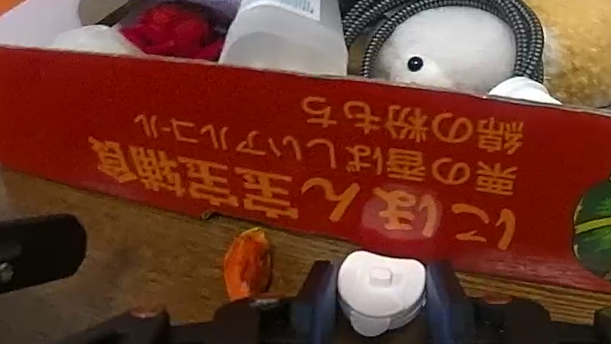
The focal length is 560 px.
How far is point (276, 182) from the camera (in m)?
0.174
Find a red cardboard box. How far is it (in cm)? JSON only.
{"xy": [381, 172], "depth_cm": 15.9}
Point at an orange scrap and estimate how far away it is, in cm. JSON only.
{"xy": [248, 261], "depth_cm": 17.1}
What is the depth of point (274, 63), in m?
0.185
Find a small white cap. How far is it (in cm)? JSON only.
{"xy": [381, 288], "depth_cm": 15.4}
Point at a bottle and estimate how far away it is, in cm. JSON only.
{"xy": [290, 22], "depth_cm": 18.4}
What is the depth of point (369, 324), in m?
0.152
